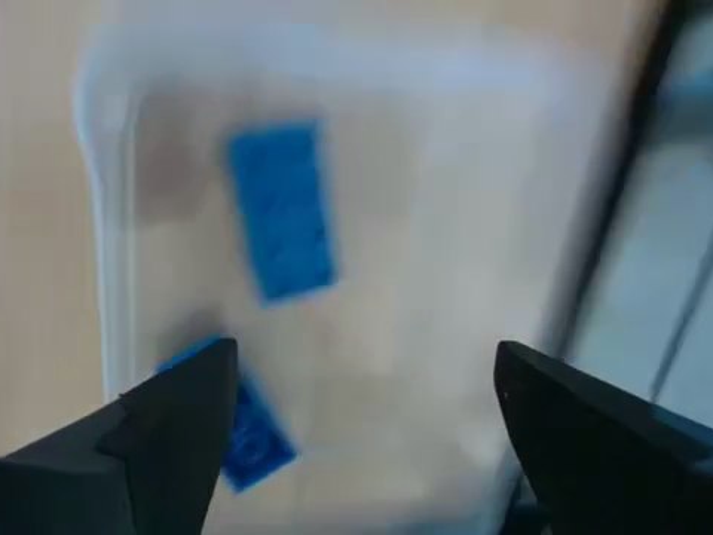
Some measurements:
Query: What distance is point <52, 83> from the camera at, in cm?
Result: About 14.7 cm
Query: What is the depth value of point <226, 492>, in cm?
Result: About 23.1 cm
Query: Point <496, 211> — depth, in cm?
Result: About 25.1 cm
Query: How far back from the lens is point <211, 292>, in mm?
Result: About 195 mm
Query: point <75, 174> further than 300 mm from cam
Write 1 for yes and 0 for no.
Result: 0
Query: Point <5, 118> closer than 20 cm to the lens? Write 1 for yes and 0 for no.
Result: 1
